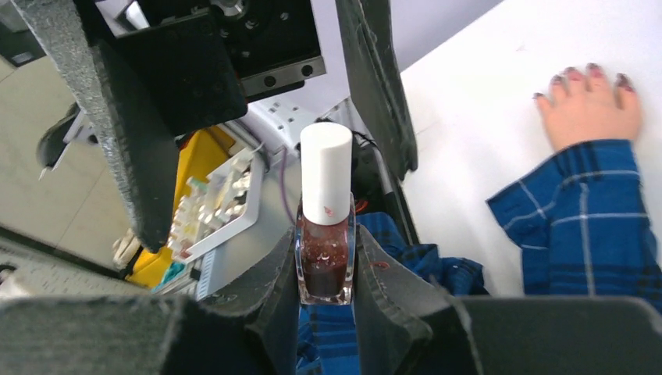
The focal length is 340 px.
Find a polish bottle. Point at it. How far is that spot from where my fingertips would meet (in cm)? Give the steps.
Where the fingertips would meet: pixel (328, 230), depth ≈ 14.9 cm
Polish bottle: pixel (325, 230), depth ≈ 11.0 cm
Ahead = object depth − fingertip depth = 11.0 − 14.9 = -3.9 cm
Right of the fingertips ≈ -0.1 cm
Down from the fingertips ≈ -0.5 cm
Straight-line distance = √(ahead² + right² + down²) = √((-3.9)² + (-0.1)² + (-0.5)²) = 3.9 cm
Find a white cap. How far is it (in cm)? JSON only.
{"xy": [325, 136], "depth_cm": 9.7}
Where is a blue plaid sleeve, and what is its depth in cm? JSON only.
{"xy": [571, 215], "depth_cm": 30.5}
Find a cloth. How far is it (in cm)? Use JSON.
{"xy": [327, 351], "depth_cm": 28.3}
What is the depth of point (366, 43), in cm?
11.4
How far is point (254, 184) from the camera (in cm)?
79.4
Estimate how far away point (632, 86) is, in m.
0.39
